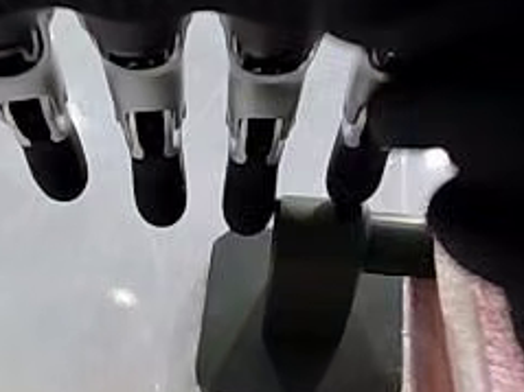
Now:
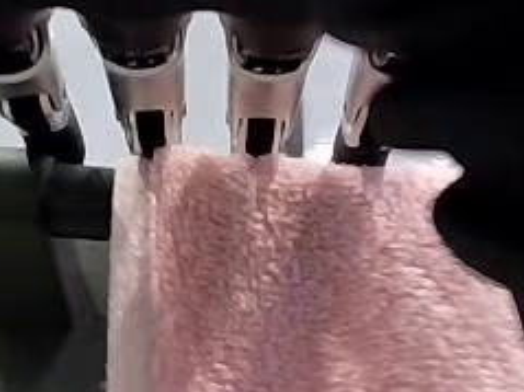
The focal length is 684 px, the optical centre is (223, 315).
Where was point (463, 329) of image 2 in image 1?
out of view
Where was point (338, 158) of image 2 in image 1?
on the gripper
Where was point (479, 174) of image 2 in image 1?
on the gripper
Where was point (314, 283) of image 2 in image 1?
out of view
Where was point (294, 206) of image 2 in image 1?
out of view
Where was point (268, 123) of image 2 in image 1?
on the gripper
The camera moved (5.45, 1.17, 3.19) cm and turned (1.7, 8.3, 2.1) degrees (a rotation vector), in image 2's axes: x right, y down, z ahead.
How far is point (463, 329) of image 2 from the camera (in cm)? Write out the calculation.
In image 1: out of view, so can't triangulate
Depth ≈ 17.6 cm
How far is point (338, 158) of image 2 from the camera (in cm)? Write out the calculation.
In image 1: it moves with the camera, so can't triangulate
Depth ≈ 18.9 cm
